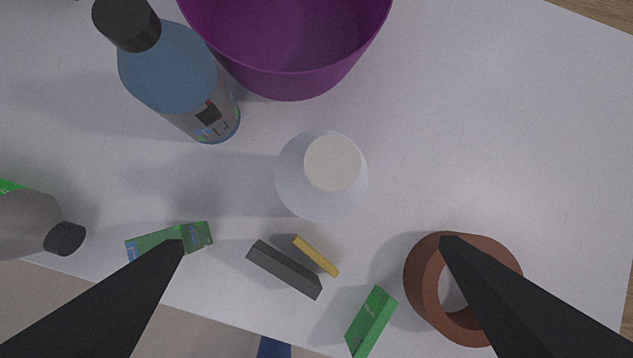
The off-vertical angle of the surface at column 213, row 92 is 0°.
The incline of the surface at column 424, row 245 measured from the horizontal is 90°.
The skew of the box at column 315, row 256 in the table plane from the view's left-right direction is 40°.
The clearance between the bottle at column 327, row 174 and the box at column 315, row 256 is 2.0 centimetres.
